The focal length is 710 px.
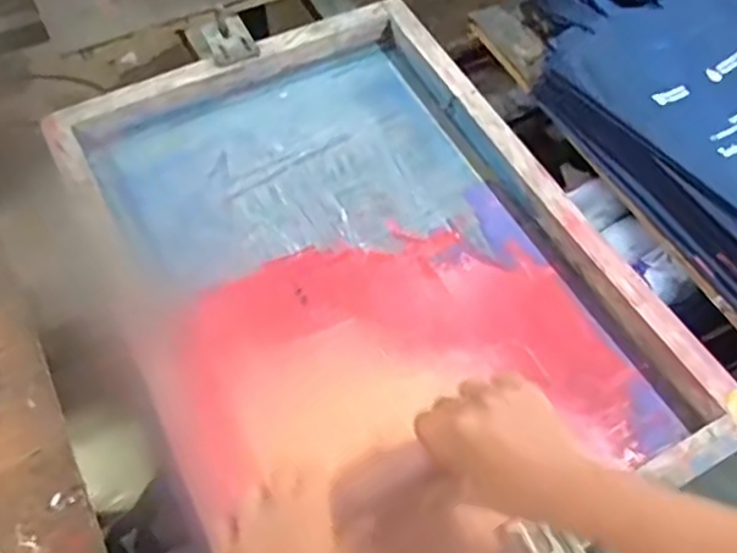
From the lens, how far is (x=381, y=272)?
2.385ft

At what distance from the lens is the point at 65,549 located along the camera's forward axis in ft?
1.91

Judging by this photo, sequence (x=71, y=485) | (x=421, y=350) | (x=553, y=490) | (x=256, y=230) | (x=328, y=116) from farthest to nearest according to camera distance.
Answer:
1. (x=328, y=116)
2. (x=256, y=230)
3. (x=421, y=350)
4. (x=71, y=485)
5. (x=553, y=490)

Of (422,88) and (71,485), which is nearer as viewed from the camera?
(71,485)

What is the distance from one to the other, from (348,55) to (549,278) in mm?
388

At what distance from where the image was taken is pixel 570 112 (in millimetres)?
837

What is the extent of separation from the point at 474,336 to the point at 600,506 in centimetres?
26.1

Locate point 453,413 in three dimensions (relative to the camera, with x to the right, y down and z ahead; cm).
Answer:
(6.0, 9.6, 49.5)

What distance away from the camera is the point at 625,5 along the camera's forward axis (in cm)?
86.3

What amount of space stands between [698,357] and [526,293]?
16.7 cm

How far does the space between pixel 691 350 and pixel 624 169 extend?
0.854 ft

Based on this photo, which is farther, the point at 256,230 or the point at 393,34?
the point at 393,34

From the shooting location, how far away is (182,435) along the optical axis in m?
0.62

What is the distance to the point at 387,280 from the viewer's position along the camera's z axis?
0.72m

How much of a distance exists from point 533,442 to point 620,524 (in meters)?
0.07

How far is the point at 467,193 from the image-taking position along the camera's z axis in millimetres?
780

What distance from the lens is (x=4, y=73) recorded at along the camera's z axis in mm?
2055

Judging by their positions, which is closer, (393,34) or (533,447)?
(533,447)

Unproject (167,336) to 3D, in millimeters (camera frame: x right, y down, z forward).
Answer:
(-186, 56, 664)

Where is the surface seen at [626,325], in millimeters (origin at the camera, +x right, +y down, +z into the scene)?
(251, 48, 680)

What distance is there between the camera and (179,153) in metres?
0.81

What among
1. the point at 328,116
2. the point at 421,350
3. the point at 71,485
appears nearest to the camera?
the point at 71,485

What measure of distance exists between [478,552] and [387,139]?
479 mm
